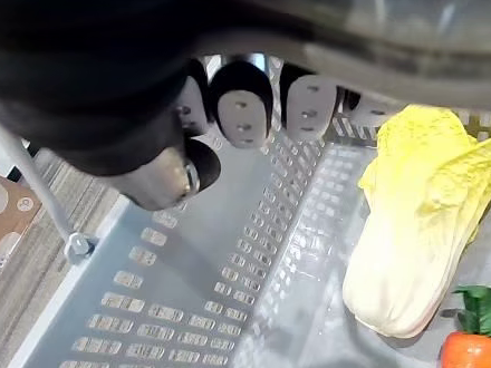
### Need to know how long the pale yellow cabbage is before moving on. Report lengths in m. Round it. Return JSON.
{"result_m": 0.18}

